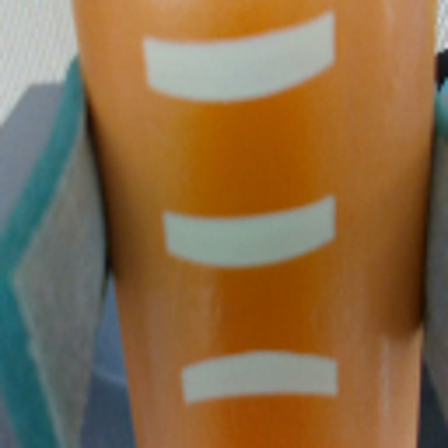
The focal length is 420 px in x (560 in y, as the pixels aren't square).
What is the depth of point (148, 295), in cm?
7.3
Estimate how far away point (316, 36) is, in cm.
5.8
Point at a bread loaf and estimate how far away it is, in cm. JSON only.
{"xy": [246, 211], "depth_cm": 6.3}
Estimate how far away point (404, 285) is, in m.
0.076
